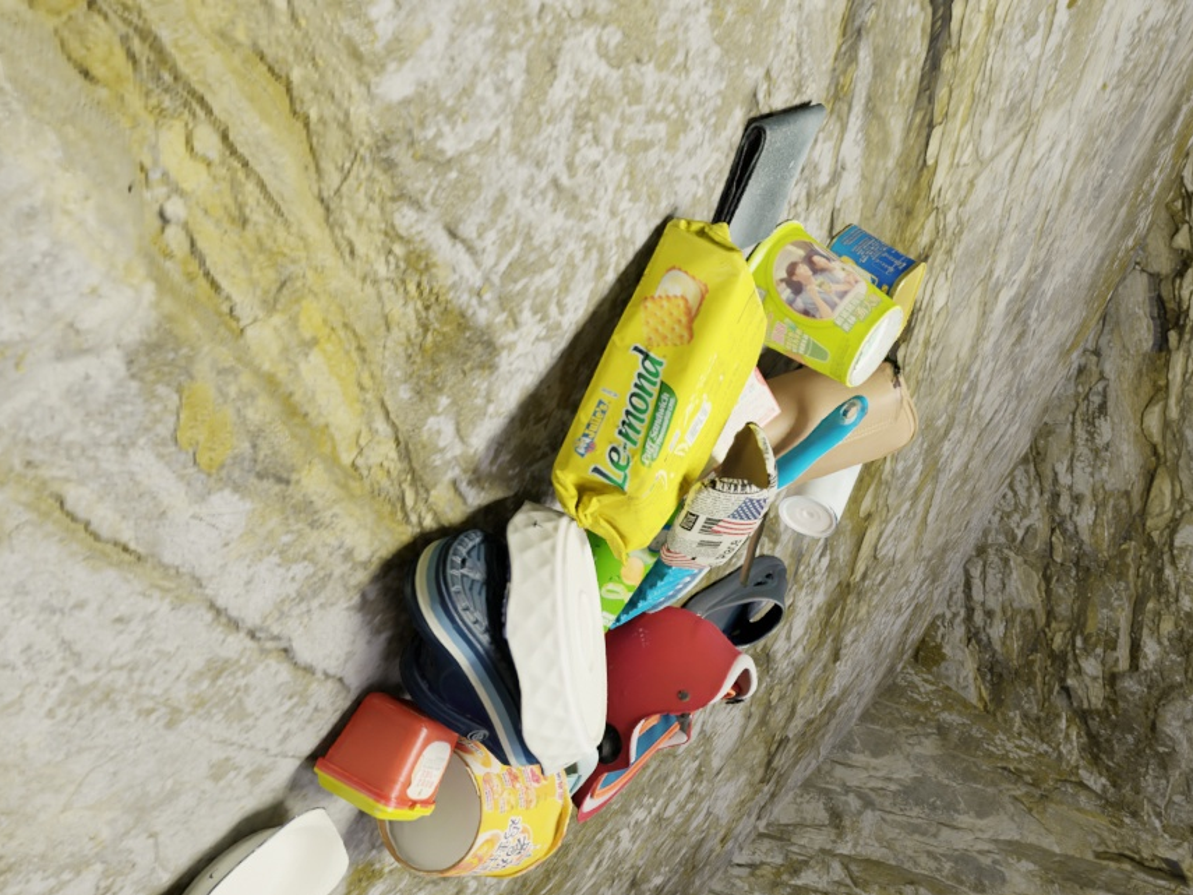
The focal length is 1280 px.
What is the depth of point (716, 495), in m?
0.995
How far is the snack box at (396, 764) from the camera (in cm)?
96.2
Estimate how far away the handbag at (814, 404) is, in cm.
123.0
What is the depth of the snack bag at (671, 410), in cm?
94.7
